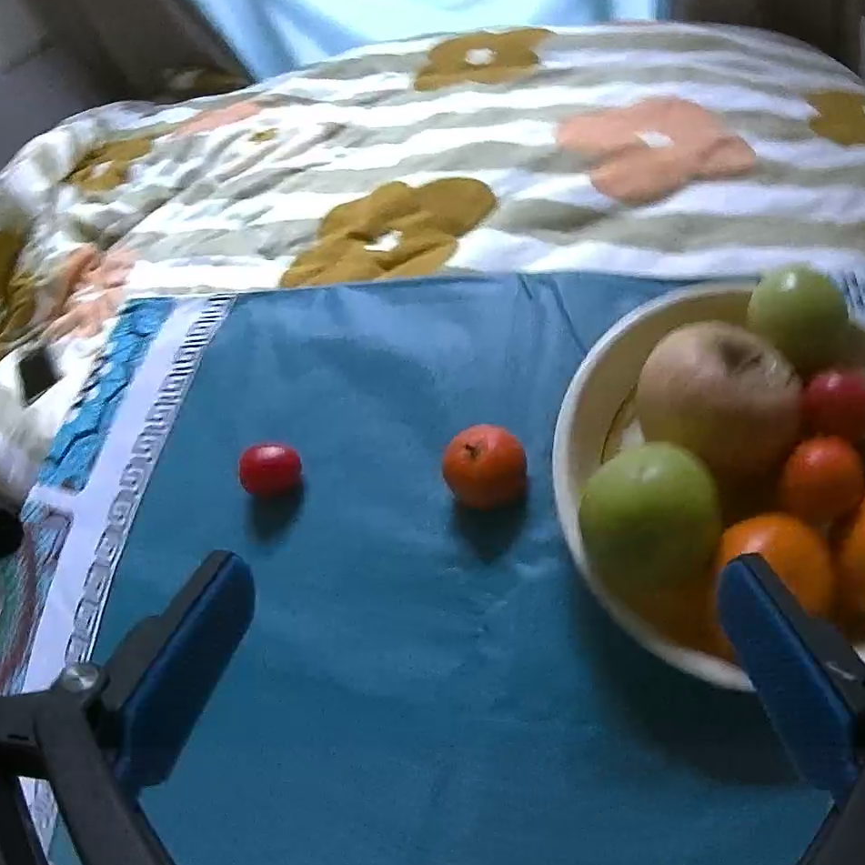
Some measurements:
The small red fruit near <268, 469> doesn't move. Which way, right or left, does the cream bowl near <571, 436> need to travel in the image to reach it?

left

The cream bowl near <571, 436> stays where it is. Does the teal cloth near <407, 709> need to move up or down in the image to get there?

up

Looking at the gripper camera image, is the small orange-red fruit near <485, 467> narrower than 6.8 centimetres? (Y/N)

Y

